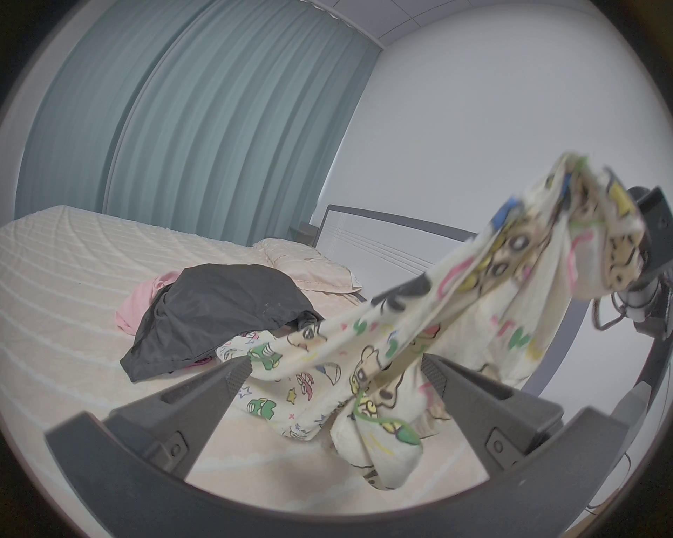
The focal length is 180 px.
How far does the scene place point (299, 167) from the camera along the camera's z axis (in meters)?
1.450

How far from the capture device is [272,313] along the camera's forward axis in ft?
1.371

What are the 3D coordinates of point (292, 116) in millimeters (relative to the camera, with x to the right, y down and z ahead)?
(-353, -1258, 1210)

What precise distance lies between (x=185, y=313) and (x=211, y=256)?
58.2 centimetres

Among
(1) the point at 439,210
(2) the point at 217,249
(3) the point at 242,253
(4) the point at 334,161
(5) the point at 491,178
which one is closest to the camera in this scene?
(5) the point at 491,178

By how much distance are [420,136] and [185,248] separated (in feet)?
4.226

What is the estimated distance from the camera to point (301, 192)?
1.572m

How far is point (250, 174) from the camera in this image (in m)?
1.230

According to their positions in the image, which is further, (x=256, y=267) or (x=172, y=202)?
(x=172, y=202)

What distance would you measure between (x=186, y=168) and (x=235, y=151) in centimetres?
37.9

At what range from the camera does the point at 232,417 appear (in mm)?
201

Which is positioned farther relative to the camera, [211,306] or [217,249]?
[217,249]

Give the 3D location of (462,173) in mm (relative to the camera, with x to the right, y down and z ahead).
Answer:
(499, -376, 573)

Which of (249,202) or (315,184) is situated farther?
(315,184)

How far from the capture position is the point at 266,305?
425mm

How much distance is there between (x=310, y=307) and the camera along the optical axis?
48.9 centimetres

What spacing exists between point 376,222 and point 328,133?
1146mm

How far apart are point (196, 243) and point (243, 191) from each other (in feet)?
2.086

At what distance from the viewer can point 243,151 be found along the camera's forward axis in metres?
1.122

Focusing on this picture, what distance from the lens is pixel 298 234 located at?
155.0 centimetres

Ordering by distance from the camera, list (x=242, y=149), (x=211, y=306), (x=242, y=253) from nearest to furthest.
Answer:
(x=211, y=306) < (x=242, y=253) < (x=242, y=149)

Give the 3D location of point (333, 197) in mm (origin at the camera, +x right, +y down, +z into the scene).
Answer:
(-14, -570, 1387)

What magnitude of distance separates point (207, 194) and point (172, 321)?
127.6 cm
